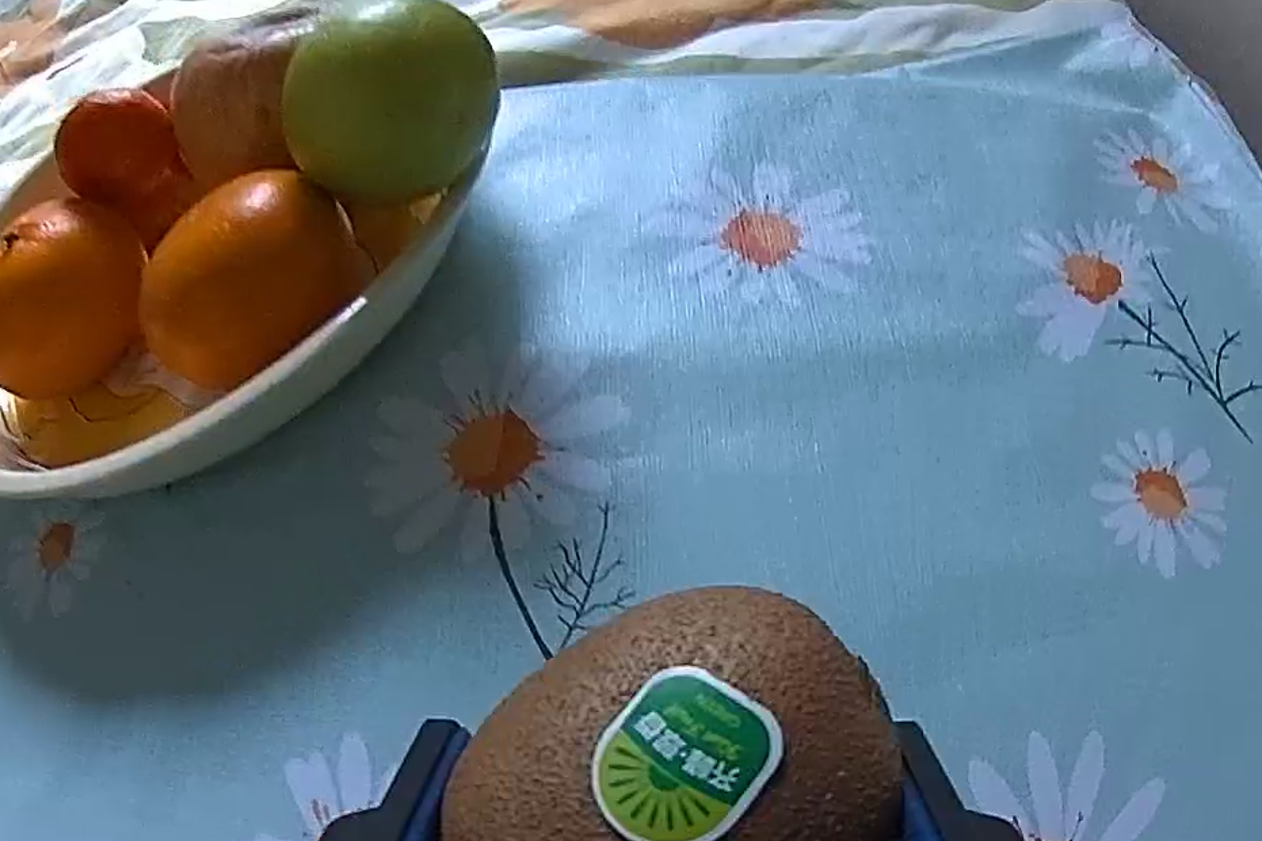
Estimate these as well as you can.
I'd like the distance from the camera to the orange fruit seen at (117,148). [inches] 7.1
